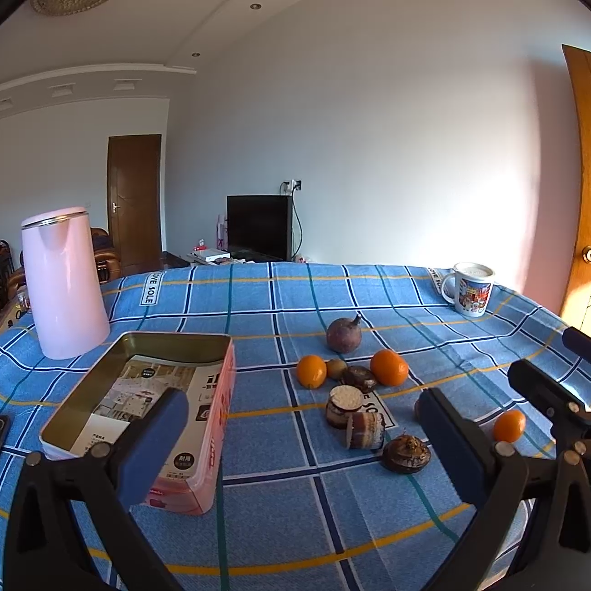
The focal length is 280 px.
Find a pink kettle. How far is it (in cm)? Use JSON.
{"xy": [63, 286], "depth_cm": 28.3}
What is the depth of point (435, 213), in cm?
119.2
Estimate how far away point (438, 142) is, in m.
1.052
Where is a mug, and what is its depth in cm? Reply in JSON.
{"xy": [472, 277], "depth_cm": 48.1}
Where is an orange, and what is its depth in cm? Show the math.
Pixel: (389, 366)
Endpoints: (377, 379), (400, 356)
Span in pixels = √((400 - 377)² + (379 - 356)²) = 33 px
Actual span ≈ 3.7 cm
Distance = focal length · actual span / span in pixels = 280 · 3.7 / 33 = 31.4 cm
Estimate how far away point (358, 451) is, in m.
0.222
